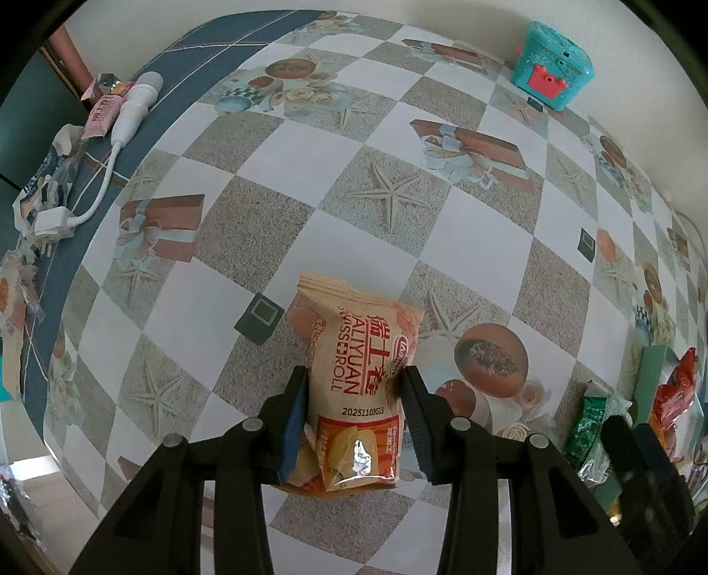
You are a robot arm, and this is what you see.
Operator: How far from the camera would you say the orange Swiss roll packet at (x=361, y=376) is in cm? Digits only.
Robot: 9.7
Operator: Tell me how far it is between the spot at pixel (x=261, y=107) and the orange Swiss roll packet at (x=361, y=376). Answer in cm. Digits only.
Robot: 21.7
Operator: Please give distance of the spot at pixel (x=482, y=180) from the spot at pixel (x=365, y=309). Answer in cm. Digits only.
Robot: 13.2
Operator: Say the depth of the spot at pixel (x=520, y=336). Answer in cm. Digits only.
Robot: 14.1
Operator: Guess how far the spot at pixel (x=261, y=107) is from the lens. Answer in cm. Digits only.
Robot: 17.1
Operator: Does the spot at pixel (x=365, y=309) sit beyond the 5 centimetres mark from the camera? Write 1 for yes and 0 for no.
Robot: 1
Operator: Say how far the spot at pixel (x=235, y=202) is from the spot at pixel (x=520, y=336). Answer in cm. Digits only.
Robot: 19.6
Operator: How far from the camera would you say the spot at pixel (x=482, y=180) is in cm? Digits only.
Robot: 16.0
